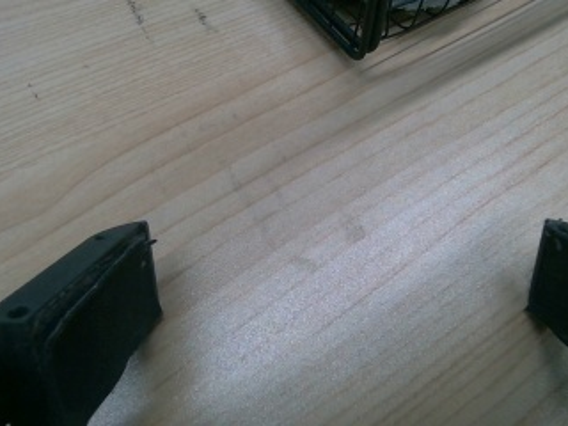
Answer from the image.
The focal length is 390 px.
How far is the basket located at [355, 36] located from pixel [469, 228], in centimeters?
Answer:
~6.9 cm
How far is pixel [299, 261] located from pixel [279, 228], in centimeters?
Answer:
~1.1 cm
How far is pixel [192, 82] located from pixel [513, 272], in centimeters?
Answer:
~11.6 cm
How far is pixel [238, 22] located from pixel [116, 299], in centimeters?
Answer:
~11.6 cm
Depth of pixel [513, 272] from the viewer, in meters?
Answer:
~0.099 m
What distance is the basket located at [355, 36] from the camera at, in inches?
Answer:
~4.8 in
